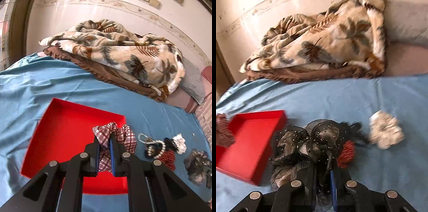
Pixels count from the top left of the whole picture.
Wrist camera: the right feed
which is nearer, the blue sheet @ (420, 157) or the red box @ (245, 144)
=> the blue sheet
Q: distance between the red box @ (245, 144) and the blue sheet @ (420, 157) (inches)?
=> 19.0 in
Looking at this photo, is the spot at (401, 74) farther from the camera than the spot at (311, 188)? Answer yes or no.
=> yes
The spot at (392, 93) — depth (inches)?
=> 16.3 in
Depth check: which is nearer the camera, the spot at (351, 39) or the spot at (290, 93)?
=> the spot at (351, 39)
